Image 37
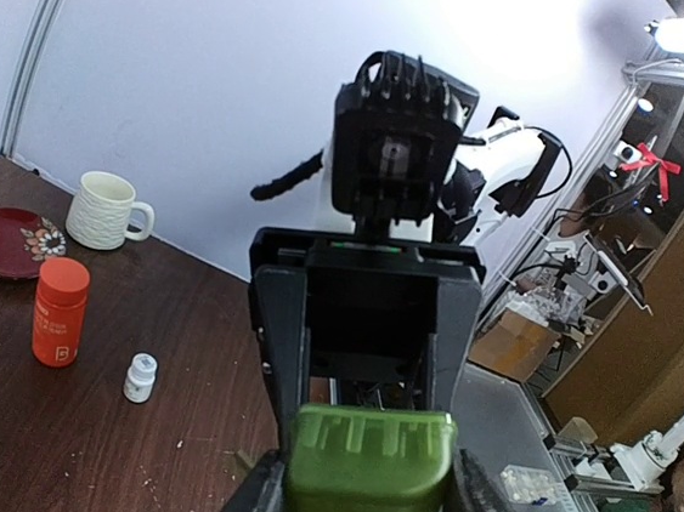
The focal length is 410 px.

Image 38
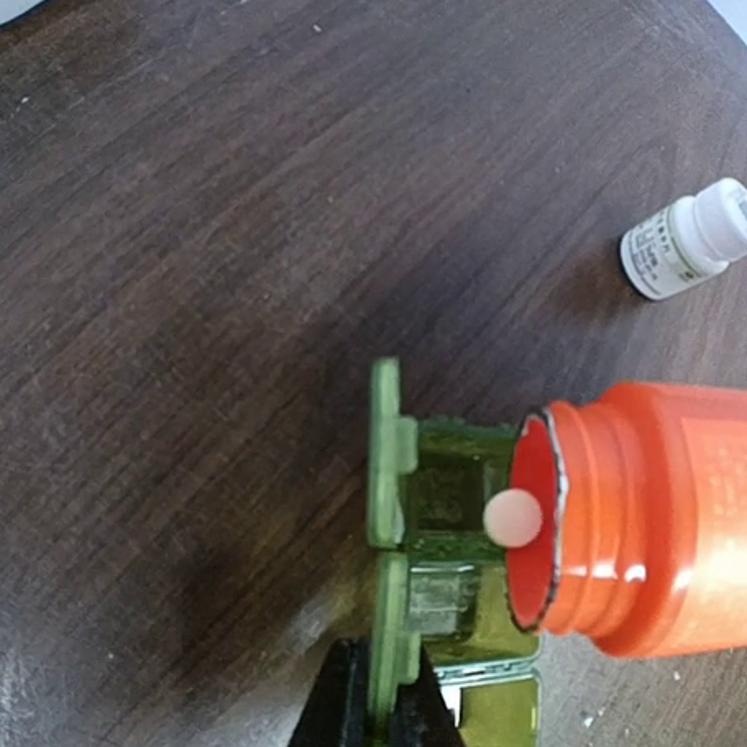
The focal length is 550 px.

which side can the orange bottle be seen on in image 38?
Right.
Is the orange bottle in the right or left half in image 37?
Left.
